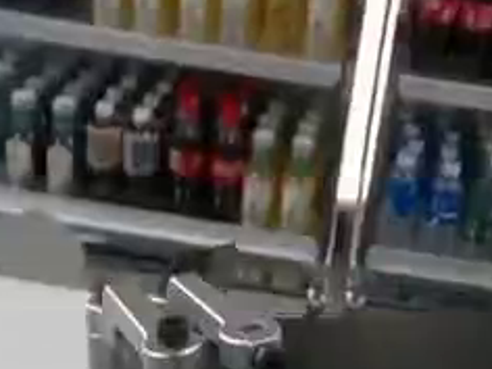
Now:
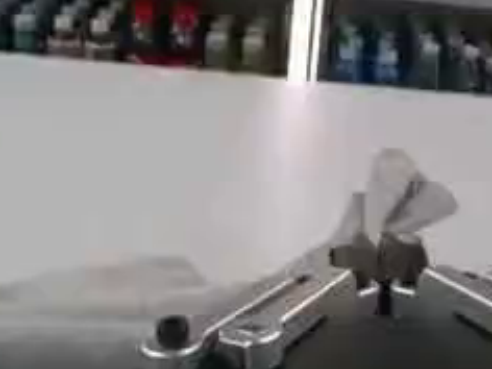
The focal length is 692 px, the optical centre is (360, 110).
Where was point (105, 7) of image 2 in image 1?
[150, 91]
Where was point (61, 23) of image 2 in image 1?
[102, 110]
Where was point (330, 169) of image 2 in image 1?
out of view
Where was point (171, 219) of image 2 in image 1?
out of view
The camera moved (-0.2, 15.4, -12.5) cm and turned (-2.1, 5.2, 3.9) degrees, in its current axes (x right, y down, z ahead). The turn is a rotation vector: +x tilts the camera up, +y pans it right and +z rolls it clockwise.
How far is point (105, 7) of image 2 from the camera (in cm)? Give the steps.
Same point in image 1: (150, 91)
Lens distortion: small
Without the rotation = (150, 91) rotated by (2.1, -5.2, -3.9) degrees = (77, 82)
Shift in y = 82 − 7 = 75 px
Pixels from centre = 82 − 110 = -28 px
Depth = (focal length × move down − pixels from centre × move ahead) / shift = (692 × 15.4 − (-28) × (-12.5)) / 75 = (10656.8 − 350) / 75 = 10306.8 / 75 = 137.4 cm
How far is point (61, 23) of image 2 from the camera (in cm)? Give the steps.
Same point in image 1: (102, 110)
Lens distortion: small
Without the rotation = (102, 110) rotated by (2.1, -5.2, -3.9) degrees = (27, 105)
Shift in y = 105 − 23 = 82 px
Pixels from centre = 105 − 110 = -5 px
Depth = (focal length × move down − pixels from centre × move ahead) / shift = (692 × 15.4 − (-5) × (-12.5)) / 82 = (10656.8 − 62.5) / 82 = 10594.3 / 82 = 129.2 cm
